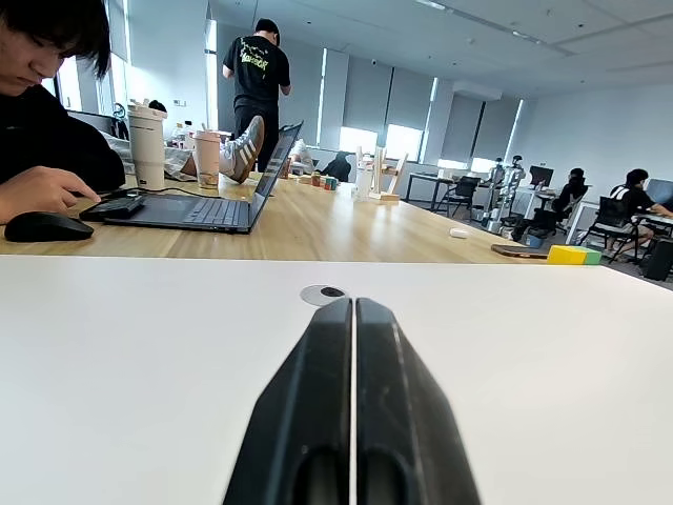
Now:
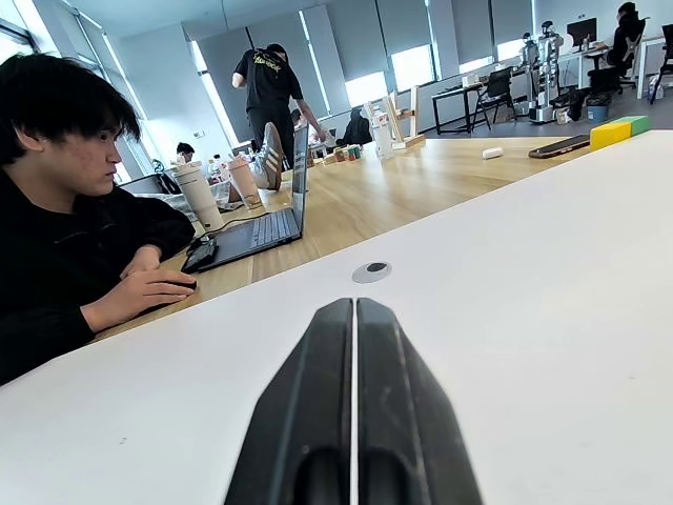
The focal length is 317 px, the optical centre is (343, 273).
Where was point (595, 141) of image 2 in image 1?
[553, 257]
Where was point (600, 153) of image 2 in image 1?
[556, 268]
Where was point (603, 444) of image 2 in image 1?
out of view
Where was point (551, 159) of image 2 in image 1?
[510, 258]
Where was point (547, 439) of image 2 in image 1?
out of view
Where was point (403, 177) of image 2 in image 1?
[372, 221]
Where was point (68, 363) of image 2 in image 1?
out of view
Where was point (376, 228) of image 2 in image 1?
[334, 254]
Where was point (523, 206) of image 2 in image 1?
[486, 288]
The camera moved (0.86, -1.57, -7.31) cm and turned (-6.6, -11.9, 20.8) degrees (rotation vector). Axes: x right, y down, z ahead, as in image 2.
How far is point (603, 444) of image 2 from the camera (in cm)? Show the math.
In image 1: out of view, so can't triangulate
Estimated depth: about 17.8 cm
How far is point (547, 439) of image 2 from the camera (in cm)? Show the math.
In image 1: out of view, so can't triangulate
Estimated depth: about 18.8 cm
